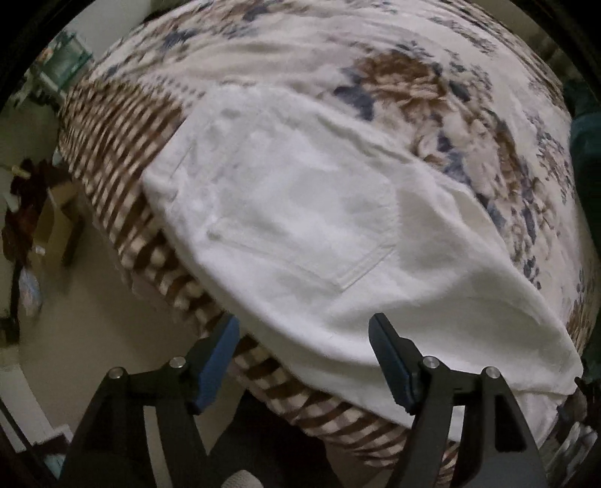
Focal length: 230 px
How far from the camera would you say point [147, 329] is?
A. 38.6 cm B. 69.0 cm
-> B. 69.0 cm
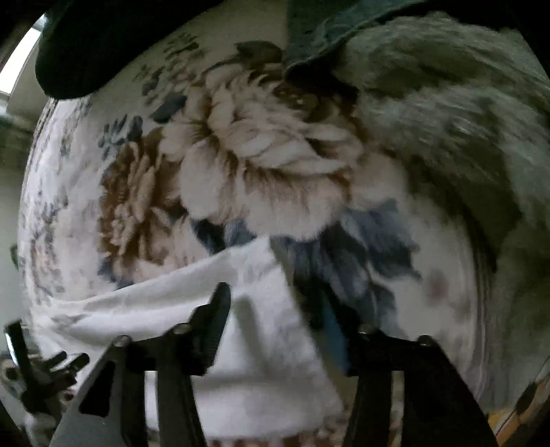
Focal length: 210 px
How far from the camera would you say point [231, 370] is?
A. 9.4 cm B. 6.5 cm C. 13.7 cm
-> C. 13.7 cm
